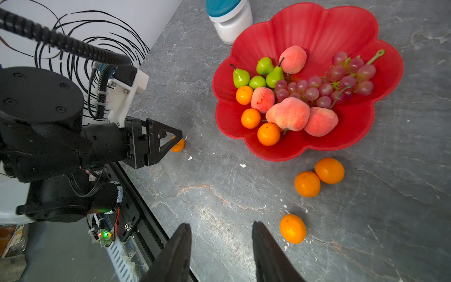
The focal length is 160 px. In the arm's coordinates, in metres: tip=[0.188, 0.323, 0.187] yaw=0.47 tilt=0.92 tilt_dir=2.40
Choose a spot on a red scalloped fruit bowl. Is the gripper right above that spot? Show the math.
Red scalloped fruit bowl: pixel (317, 26)
Where the gripper would land: (266, 214)
Gap right in the image ~ 0.120 m
Gap up in the image ~ 0.270 m
Image right, in the arm's axes = (cos(yaw), sin(yaw)) = (cos(0.47), sin(0.47)) = (0.892, 0.453)
Image up, in the arm's axes = (-sin(yaw), cos(yaw)) = (-0.453, 0.892)
Move = gap right * image right + gap up * image up = 0.120 * (0.892, 0.453) + 0.270 * (-0.453, 0.892) = (-0.015, 0.295) m
New position = tip + move = (0.188, 0.323) + (-0.015, 0.295) = (0.173, 0.618) m
Length of the move = sqrt((-0.015)**2 + 0.295**2) = 0.295 m
Lined up (within 0.02 m)? 0.295 >= 0.02, so no
